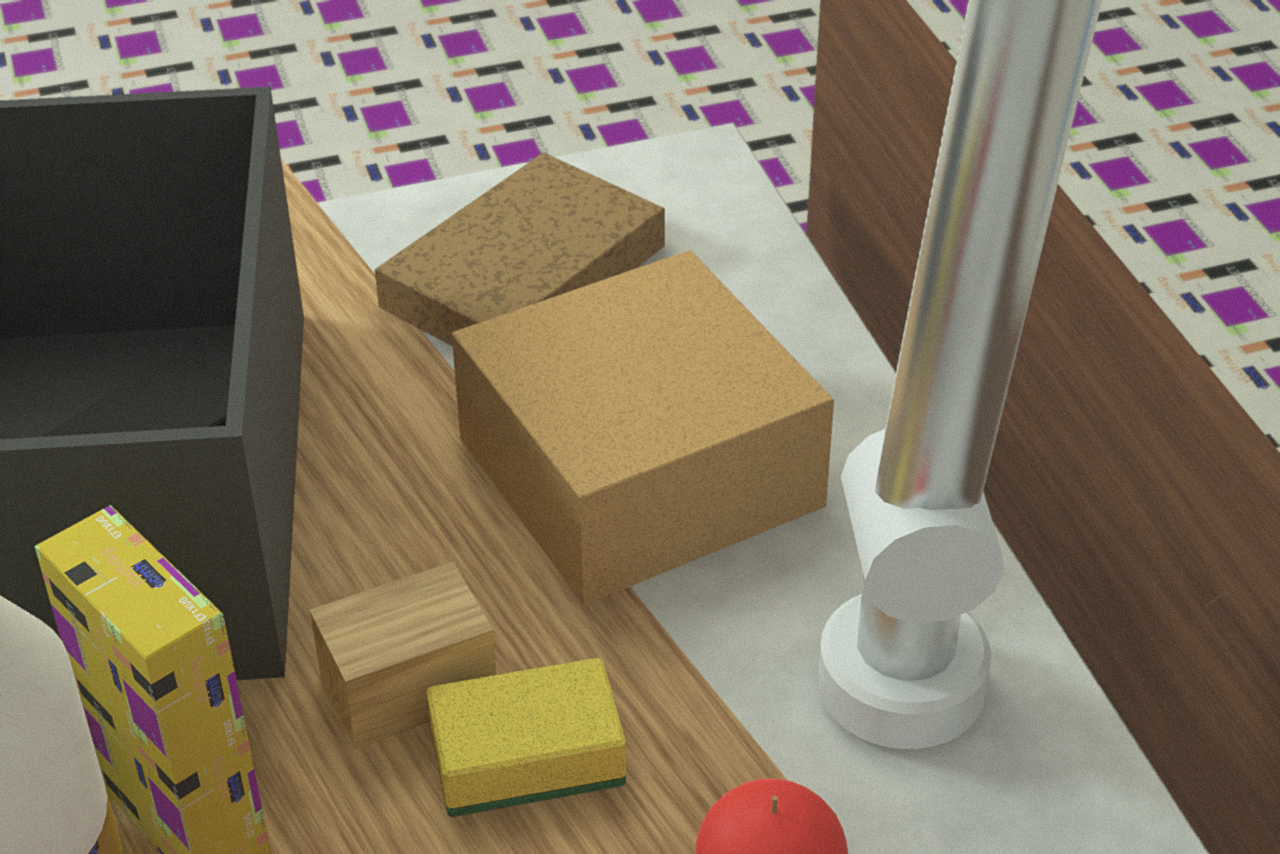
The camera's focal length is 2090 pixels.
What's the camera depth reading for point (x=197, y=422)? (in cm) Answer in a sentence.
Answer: The estimated depth of point (x=197, y=422) from the camera is 122 cm.
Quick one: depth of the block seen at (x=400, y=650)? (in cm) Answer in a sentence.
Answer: Measured from the camera, the block seen at (x=400, y=650) is 104 cm away.
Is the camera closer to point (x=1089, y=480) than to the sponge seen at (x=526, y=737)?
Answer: No.
